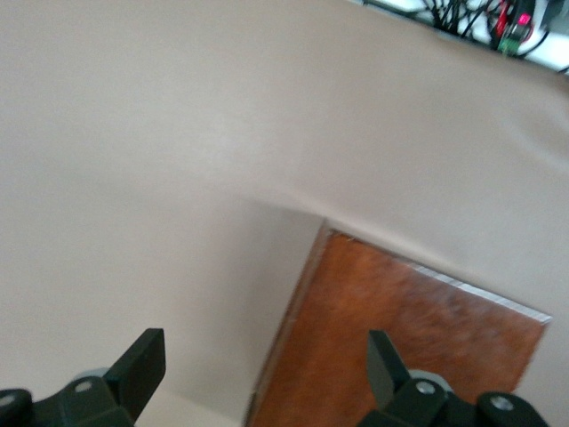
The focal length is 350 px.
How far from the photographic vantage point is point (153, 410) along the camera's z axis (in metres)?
0.636

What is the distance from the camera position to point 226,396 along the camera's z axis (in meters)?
0.624

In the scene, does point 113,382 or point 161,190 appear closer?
point 113,382

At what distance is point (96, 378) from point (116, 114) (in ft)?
1.962

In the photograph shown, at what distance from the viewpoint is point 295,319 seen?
0.394m

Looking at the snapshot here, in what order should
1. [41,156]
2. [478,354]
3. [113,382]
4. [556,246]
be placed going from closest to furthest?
1. [113,382]
2. [478,354]
3. [556,246]
4. [41,156]

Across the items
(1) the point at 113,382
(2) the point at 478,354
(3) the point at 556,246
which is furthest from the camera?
(3) the point at 556,246

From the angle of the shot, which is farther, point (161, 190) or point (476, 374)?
point (161, 190)

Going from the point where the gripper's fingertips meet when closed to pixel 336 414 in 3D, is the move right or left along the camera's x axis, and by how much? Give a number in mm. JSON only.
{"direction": "right", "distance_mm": 67}

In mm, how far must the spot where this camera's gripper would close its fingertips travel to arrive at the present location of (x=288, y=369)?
260

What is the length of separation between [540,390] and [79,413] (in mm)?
730

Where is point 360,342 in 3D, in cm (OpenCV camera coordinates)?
(8.3, 14.2, 38.8)

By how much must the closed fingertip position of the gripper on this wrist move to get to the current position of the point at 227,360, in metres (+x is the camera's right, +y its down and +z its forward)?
(-0.098, 0.196, 0.455)

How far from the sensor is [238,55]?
1.920ft

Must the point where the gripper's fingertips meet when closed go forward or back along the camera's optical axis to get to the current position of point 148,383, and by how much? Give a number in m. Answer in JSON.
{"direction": "back", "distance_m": 0.027}

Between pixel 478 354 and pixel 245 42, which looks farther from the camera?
pixel 245 42

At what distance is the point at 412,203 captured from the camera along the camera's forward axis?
0.578 m

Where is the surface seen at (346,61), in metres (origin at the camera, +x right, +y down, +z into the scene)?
(0.099, -0.260, 0.573)

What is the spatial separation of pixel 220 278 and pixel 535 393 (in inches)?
22.62

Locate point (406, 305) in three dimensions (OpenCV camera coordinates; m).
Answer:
(0.133, 0.098, 0.382)

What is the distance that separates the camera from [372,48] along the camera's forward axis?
569mm

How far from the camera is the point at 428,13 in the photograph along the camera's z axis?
0.559 meters

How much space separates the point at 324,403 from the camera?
15.62 inches

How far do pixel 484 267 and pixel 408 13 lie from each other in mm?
439

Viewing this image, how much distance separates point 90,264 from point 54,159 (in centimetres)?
20.1

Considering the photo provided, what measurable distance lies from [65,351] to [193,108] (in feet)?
1.683

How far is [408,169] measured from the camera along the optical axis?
1.888 feet
